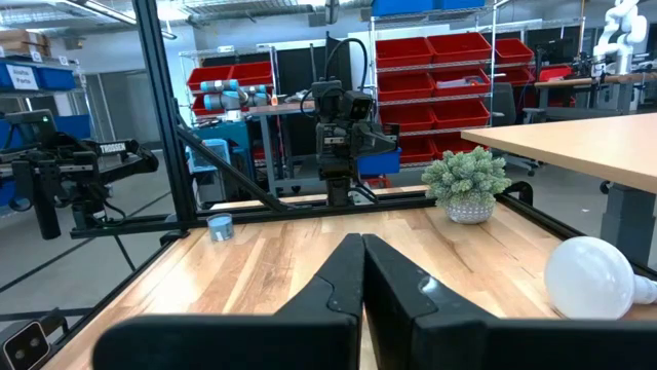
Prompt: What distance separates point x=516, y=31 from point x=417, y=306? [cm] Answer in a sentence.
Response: distance from point x=516, y=31 to point x=417, y=306 is roughly 485.5 centimeters

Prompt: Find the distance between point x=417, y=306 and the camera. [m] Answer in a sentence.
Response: The distance from the camera to point x=417, y=306 is 0.062 meters.

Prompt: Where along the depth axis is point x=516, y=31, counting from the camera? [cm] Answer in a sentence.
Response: Point x=516, y=31 sits 395.1 centimeters from the camera.

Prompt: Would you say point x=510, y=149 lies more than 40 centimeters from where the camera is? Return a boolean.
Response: true

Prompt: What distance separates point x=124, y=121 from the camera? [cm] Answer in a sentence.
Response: The z-distance from the camera to point x=124, y=121 is 460.4 centimeters.

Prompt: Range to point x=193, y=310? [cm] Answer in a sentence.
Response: Point x=193, y=310 has a depth from the camera of 44.6 centimeters.

